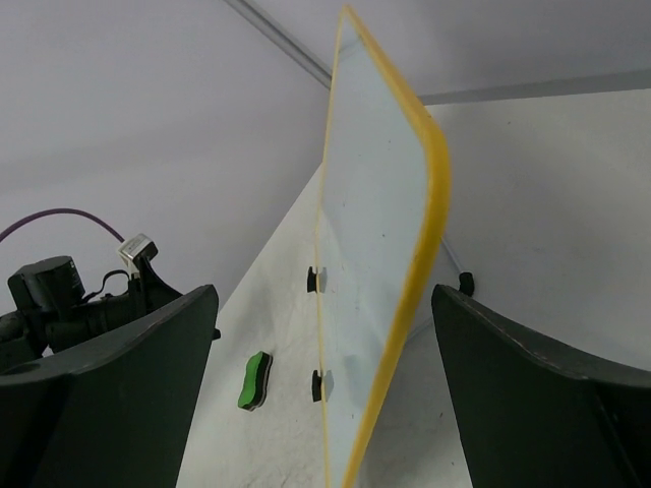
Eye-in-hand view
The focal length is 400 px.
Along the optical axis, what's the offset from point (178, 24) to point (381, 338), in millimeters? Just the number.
-551
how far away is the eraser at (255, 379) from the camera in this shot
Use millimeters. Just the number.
502
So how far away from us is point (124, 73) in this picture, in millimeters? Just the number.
711
